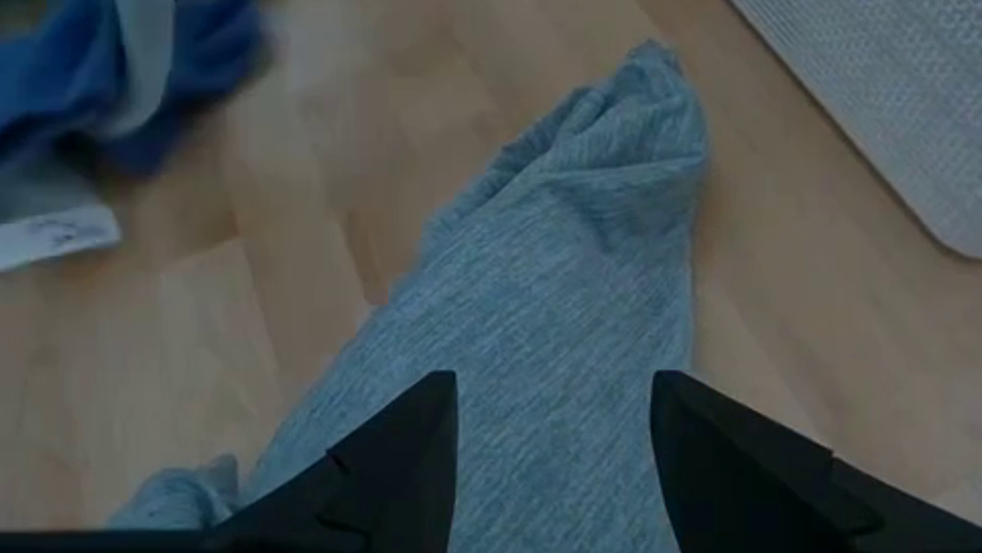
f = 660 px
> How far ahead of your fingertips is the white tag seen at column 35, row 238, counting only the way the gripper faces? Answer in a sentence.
The forward distance from the fingertips along the gripper's pointing direction to the white tag seen at column 35, row 238 is 18.9 centimetres.
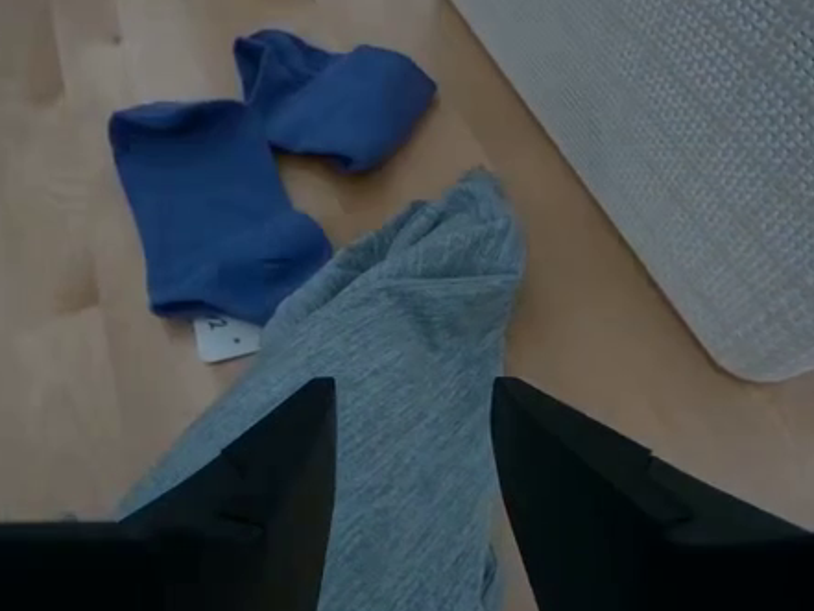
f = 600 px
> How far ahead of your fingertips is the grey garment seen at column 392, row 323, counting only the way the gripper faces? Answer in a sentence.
The forward distance from the fingertips along the gripper's pointing direction to the grey garment seen at column 392, row 323 is 11.3 centimetres.
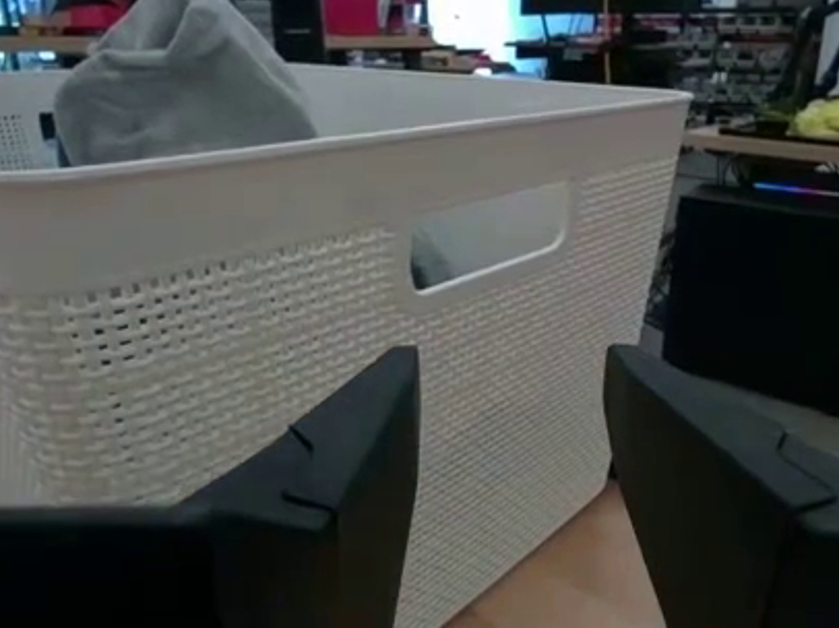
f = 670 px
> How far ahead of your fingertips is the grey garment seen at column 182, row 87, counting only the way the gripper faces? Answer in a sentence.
The forward distance from the fingertips along the gripper's pointing direction to the grey garment seen at column 182, row 87 is 18.5 centimetres.
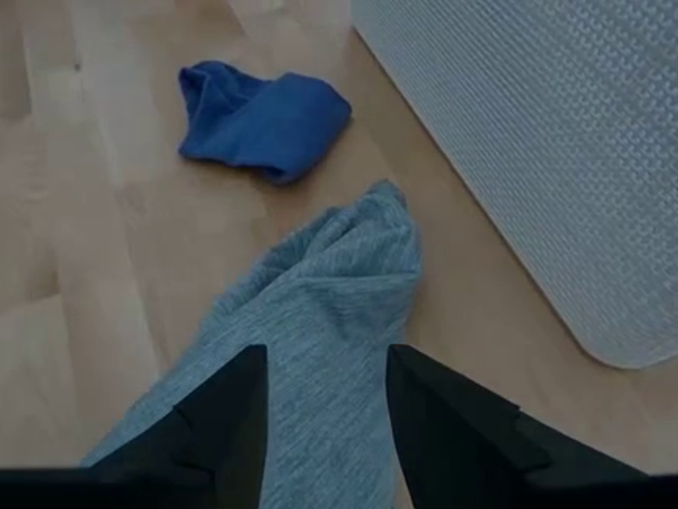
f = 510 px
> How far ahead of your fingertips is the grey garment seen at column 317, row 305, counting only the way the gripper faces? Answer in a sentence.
The forward distance from the fingertips along the gripper's pointing direction to the grey garment seen at column 317, row 305 is 11.5 centimetres.
